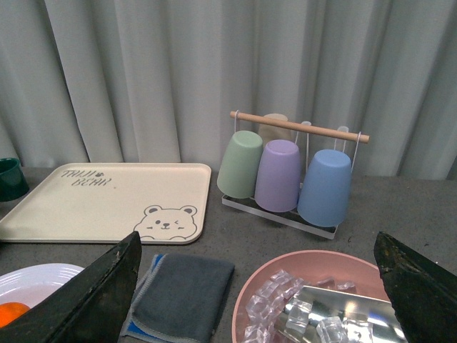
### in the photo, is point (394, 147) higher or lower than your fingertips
higher

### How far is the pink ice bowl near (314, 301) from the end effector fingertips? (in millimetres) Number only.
257

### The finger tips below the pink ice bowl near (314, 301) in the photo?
no

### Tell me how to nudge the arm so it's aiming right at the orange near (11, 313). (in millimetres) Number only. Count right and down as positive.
-267, 241

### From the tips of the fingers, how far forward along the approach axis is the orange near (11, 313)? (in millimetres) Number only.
131

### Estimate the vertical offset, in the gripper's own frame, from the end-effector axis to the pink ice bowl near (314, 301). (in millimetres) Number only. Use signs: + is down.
207

